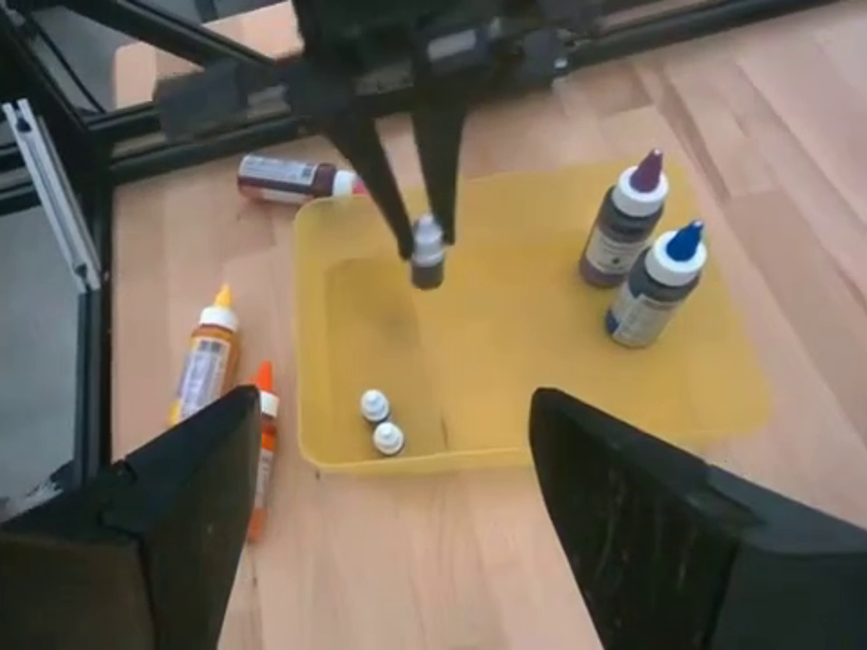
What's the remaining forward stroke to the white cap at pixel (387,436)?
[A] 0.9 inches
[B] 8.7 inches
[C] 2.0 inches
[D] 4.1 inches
B
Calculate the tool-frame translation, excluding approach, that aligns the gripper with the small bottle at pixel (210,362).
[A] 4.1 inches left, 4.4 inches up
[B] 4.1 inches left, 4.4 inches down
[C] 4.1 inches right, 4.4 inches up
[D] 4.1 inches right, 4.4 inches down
B
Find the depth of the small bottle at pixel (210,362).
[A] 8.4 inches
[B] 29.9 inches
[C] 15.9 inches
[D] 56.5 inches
C
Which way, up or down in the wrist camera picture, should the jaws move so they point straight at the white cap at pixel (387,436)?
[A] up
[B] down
B
